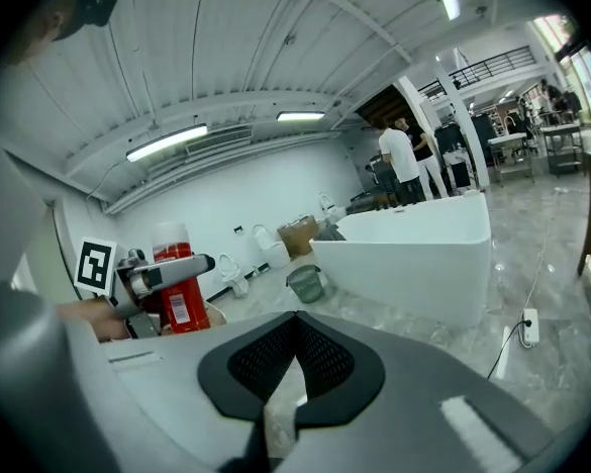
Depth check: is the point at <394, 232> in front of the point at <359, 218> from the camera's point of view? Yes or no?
Yes

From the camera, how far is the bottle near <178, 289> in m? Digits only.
0.17

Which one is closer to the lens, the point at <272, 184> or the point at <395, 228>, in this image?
point at <395, 228>

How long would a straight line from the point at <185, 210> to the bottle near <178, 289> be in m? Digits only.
3.35

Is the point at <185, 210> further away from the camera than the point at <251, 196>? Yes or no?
No

